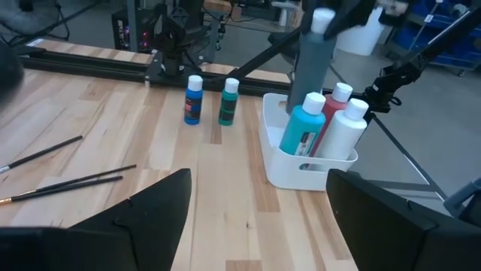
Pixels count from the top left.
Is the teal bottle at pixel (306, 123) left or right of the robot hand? right
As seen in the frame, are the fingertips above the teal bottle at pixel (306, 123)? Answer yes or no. no
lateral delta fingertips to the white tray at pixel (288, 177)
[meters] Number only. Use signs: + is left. -0.064
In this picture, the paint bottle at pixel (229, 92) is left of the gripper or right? left
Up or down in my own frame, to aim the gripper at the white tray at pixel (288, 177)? down
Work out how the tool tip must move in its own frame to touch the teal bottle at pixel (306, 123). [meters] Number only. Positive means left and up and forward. (-0.079, -0.041, 0.231)
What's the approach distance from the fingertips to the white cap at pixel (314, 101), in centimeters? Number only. 23.3
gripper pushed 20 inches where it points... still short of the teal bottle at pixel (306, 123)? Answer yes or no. no
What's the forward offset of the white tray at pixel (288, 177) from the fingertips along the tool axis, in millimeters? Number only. 255
